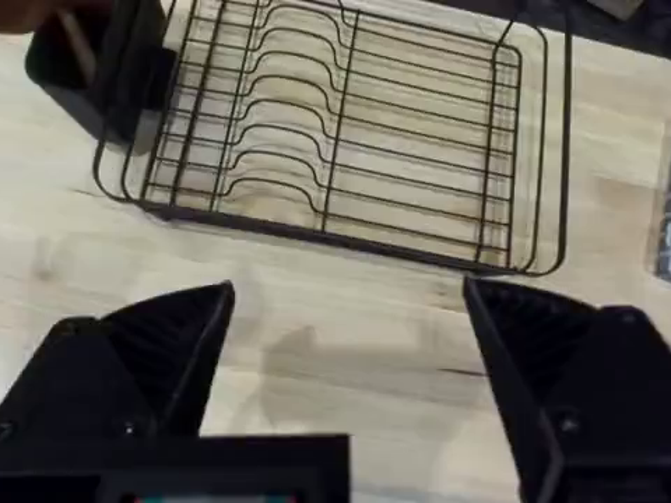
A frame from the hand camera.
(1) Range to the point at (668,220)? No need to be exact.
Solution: 22 inches
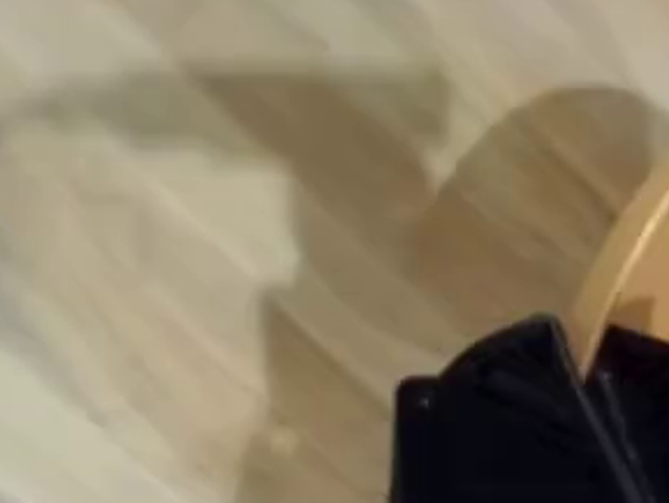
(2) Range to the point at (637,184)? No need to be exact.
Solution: 16 inches
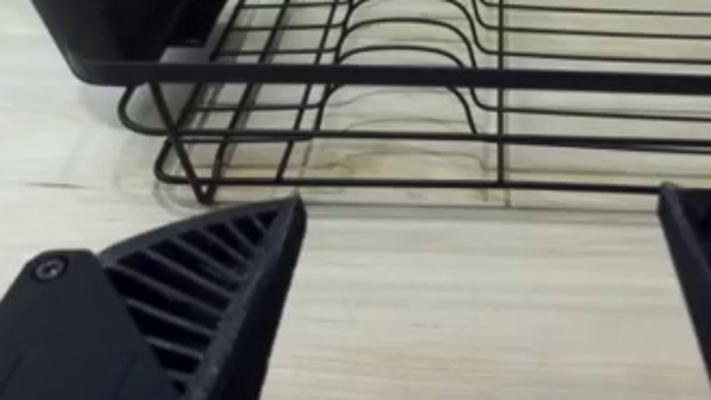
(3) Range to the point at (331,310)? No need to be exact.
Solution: 14 inches
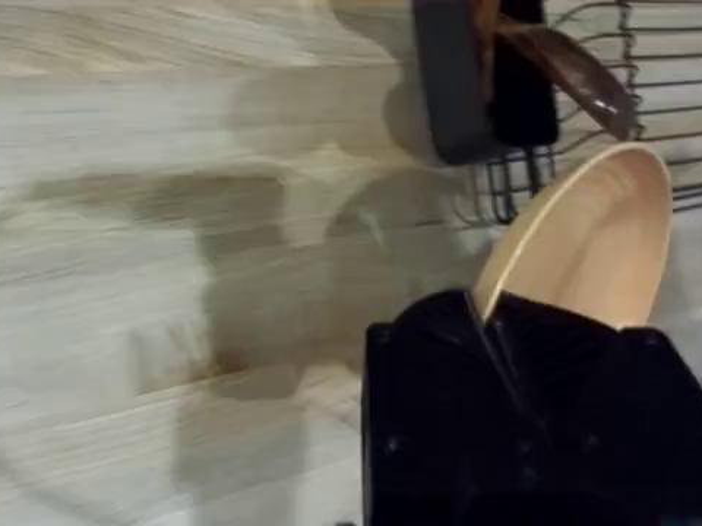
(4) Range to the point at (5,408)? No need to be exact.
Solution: 14 inches
